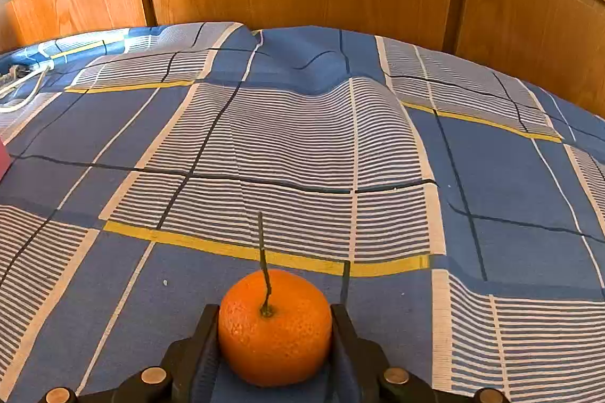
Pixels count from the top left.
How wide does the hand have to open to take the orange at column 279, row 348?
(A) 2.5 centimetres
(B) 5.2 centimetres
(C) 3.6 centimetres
C
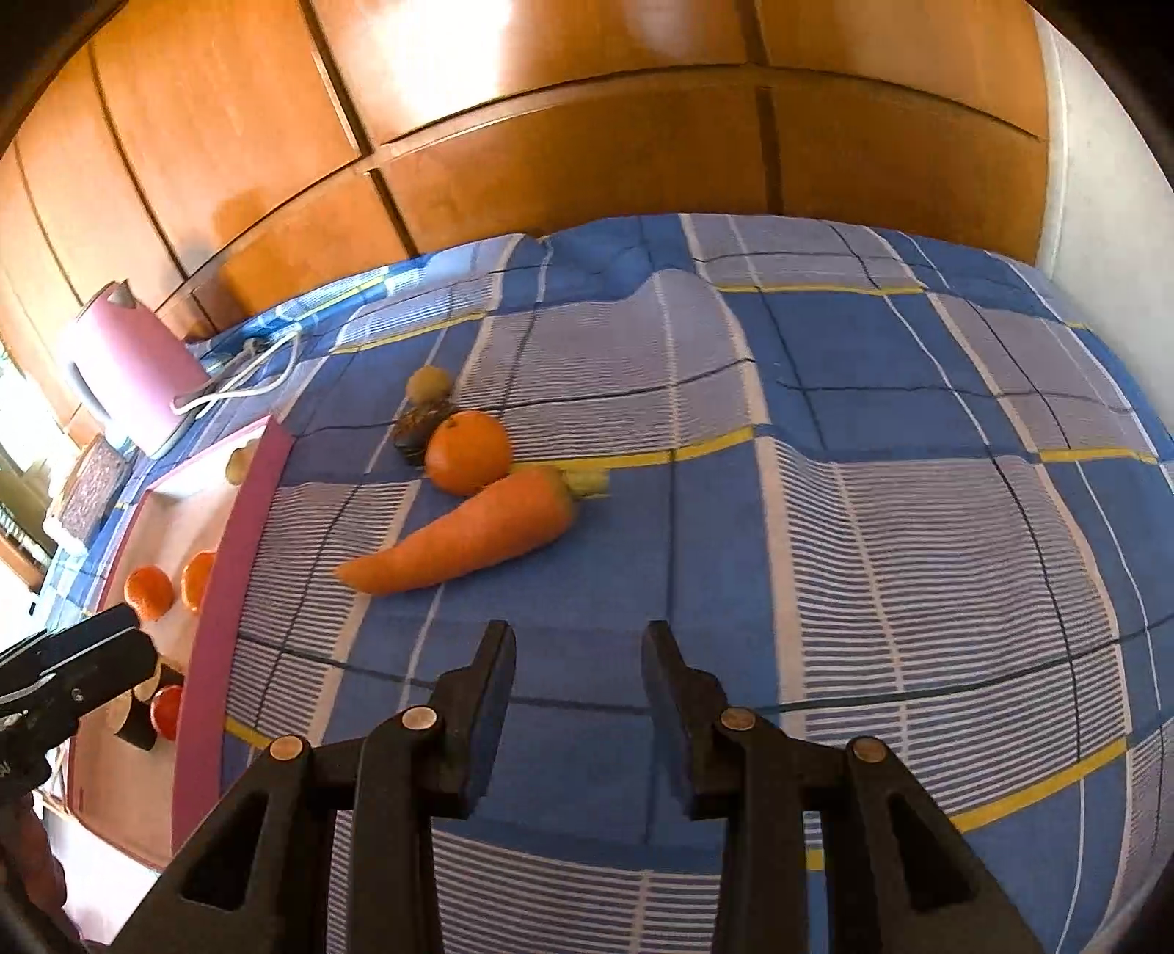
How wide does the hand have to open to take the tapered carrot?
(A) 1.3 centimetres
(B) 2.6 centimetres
B
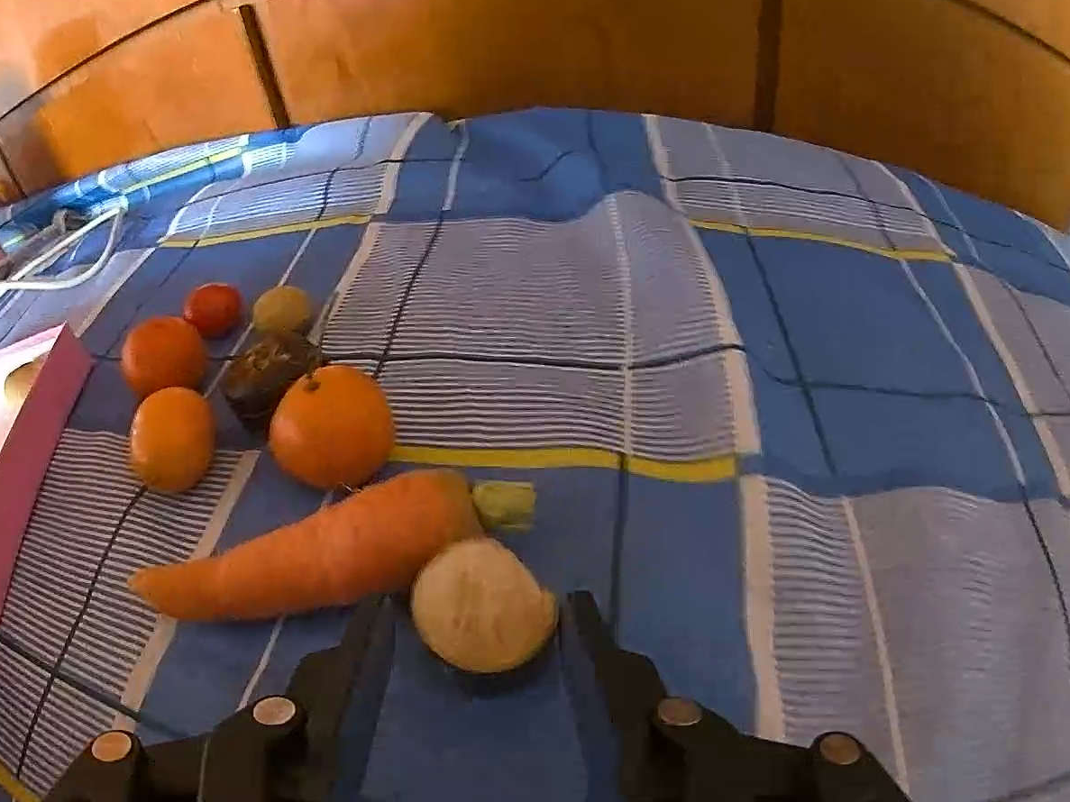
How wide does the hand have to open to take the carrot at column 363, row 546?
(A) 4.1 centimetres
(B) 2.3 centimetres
B
